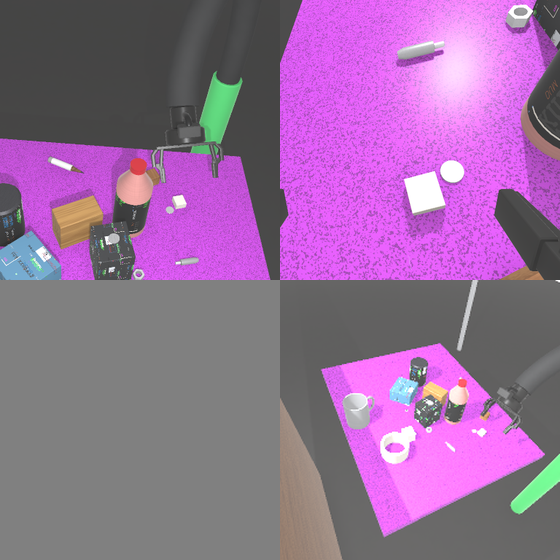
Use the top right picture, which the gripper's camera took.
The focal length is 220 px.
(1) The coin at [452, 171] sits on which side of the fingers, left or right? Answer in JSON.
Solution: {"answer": "right"}
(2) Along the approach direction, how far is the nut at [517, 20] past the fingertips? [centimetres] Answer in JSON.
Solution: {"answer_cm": 15.1}
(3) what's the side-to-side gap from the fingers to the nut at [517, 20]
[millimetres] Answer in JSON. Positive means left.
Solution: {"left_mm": -122}
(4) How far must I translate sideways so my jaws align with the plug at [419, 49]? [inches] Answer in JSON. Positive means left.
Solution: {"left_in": -1.1}
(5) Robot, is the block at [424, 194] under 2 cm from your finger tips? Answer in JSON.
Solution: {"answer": false}
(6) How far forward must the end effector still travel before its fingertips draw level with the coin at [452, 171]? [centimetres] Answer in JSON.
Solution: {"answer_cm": 6.2}
